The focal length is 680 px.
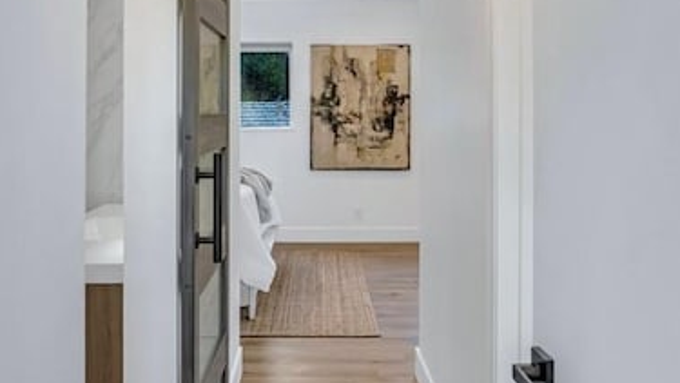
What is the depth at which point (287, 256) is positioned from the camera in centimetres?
690

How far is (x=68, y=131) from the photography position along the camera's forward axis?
3.48ft

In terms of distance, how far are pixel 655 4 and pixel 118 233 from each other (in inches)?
93.8

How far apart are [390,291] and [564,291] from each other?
455cm

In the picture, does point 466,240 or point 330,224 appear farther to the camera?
point 330,224

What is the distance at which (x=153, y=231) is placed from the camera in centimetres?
190

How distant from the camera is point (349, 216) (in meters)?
7.61

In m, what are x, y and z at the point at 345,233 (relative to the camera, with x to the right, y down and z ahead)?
(0.06, 0.46, 7.61)

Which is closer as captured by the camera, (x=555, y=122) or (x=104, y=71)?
(x=555, y=122)

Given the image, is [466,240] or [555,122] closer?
[555,122]

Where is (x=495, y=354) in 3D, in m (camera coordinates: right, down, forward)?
(0.44, 0.46, 1.96)

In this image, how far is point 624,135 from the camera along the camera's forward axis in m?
0.84

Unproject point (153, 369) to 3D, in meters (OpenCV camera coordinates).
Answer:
(-0.53, 0.51, 1.95)

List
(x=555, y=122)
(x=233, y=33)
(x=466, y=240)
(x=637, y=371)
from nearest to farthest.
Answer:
(x=637, y=371) → (x=555, y=122) → (x=466, y=240) → (x=233, y=33)

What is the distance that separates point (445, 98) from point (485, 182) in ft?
2.66

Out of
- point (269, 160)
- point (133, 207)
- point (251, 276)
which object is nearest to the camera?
point (133, 207)

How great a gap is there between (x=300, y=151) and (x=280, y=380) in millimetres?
4268

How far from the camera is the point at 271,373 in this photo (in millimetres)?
3622

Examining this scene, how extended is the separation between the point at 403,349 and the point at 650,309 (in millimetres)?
3330

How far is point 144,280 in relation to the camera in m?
1.92

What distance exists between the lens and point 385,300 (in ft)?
17.1

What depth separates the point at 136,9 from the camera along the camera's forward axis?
72.9 inches

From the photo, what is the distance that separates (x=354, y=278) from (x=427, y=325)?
2.60m
